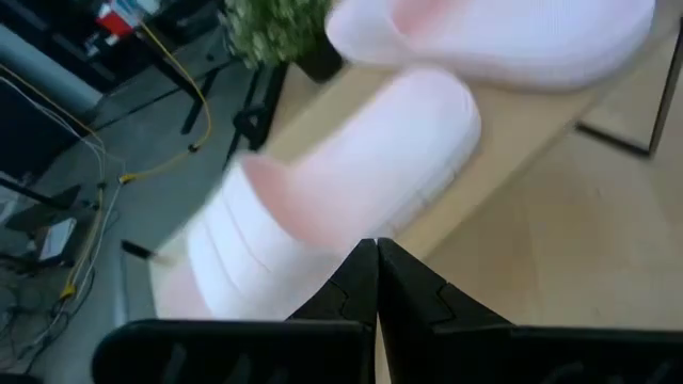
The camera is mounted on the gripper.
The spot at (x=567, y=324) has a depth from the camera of 27.0 cm.
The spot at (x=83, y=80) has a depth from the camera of 436.0 cm.
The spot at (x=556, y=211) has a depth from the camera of 31.5 cm.
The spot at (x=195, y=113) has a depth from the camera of 291.0 cm.
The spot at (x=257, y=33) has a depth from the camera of 48.5 cm.
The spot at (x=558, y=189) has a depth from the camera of 32.4 cm.
